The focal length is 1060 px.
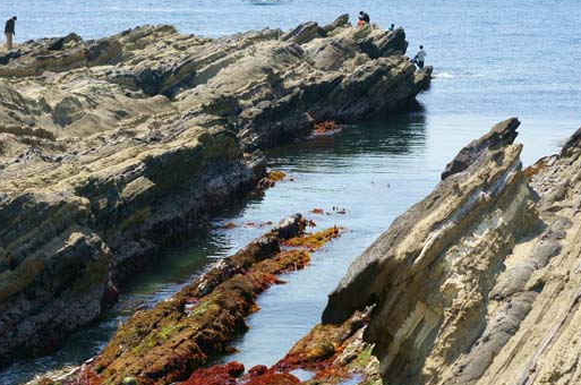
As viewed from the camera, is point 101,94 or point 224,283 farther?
point 101,94

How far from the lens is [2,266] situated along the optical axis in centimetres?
2651

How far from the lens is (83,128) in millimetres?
39860

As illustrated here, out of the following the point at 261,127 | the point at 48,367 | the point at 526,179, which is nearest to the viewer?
the point at 526,179

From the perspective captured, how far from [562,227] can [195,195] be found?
74.1 feet

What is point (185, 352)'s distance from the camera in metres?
25.6

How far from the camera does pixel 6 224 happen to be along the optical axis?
27.4 m

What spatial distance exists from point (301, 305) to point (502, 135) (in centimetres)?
733

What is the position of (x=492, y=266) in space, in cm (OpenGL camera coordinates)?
(345, -128, -1841)

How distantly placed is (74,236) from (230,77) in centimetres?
3058

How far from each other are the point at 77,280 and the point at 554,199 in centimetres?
1303

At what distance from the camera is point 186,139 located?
134ft

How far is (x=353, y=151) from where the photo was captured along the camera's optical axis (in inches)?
2245

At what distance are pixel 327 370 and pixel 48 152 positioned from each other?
14724mm

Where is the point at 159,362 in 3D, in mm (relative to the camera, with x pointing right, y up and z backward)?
(-3117, -4044, -24900)

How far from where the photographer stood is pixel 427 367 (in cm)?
1730

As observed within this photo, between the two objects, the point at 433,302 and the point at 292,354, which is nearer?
the point at 433,302

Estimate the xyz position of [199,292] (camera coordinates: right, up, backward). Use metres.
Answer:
(-2.63, -2.91, -30.68)

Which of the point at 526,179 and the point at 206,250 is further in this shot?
the point at 206,250

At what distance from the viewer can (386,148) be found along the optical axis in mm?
57592

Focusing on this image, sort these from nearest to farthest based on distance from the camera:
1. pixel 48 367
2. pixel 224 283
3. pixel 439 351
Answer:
1. pixel 439 351
2. pixel 48 367
3. pixel 224 283

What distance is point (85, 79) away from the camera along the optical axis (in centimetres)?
4782

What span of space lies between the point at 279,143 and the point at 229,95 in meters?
4.17
